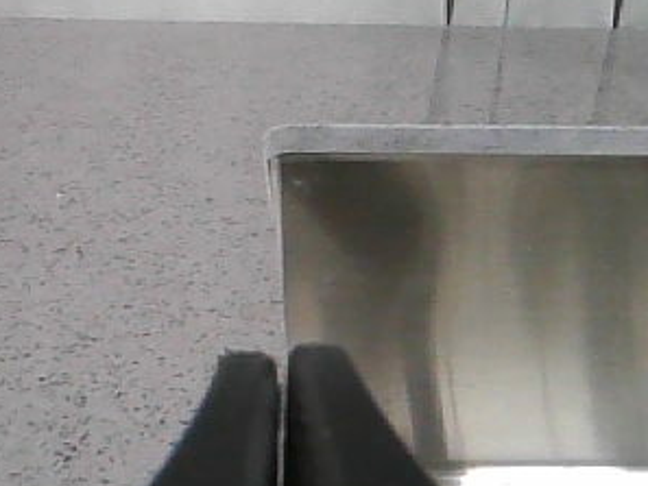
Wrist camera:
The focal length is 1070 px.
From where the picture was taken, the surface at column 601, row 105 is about 556 mm away.
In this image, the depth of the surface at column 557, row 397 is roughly 591 mm.
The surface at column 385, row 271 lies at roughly 543 mm from the camera.
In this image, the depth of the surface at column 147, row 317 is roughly 354 mm.
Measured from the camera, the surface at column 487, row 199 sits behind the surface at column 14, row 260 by 148 mm.
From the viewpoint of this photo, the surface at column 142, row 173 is 455 mm away.
